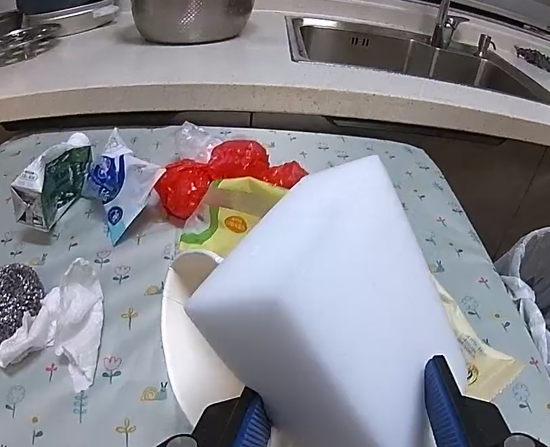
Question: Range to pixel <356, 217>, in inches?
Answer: 4.2 inches

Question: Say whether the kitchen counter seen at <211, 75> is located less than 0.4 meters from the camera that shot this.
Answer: no

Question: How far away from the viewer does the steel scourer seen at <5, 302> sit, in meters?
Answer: 0.277 meters

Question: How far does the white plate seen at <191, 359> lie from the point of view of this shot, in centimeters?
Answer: 19.2 centimeters

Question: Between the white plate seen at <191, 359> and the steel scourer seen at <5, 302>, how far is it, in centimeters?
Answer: 19.5 centimeters

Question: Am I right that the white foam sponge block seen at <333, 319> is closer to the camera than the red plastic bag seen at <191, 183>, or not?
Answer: yes

